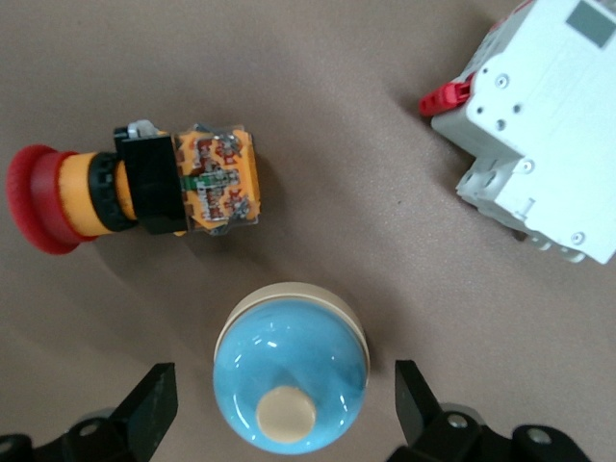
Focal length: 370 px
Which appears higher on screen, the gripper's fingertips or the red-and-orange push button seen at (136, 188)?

The red-and-orange push button seen at (136, 188).

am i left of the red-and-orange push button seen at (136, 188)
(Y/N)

N.

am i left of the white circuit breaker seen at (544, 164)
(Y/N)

Y.

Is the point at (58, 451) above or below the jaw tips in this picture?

Below.

